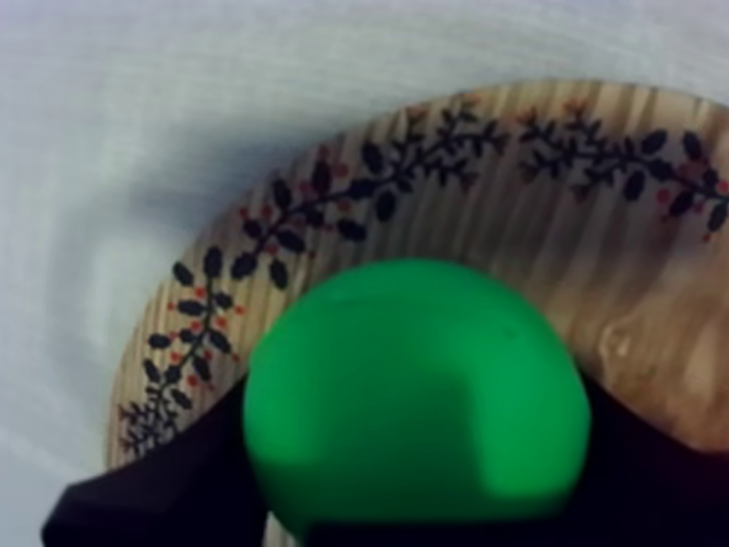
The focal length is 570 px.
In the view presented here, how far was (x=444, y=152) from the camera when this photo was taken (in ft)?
0.469

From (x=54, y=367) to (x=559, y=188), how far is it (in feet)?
0.617

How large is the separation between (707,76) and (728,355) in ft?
0.274

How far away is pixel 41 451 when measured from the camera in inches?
7.91

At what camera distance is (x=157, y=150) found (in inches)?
6.65

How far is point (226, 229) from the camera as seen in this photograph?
0.155 metres

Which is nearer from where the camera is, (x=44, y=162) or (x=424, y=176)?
(x=424, y=176)

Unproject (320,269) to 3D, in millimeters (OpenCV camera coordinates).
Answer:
(-12, -1, 155)

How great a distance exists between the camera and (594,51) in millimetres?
139

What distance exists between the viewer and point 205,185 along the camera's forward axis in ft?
0.549

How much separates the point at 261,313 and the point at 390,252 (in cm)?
4.1

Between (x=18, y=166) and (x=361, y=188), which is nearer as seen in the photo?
(x=361, y=188)

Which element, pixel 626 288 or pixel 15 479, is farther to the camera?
pixel 15 479

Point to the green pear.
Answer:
(416, 402)

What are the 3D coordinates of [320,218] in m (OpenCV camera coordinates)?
(-0.012, -0.015, 0.151)

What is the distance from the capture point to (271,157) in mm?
162

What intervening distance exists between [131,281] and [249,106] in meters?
0.070

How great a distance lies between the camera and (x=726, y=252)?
0.135 metres
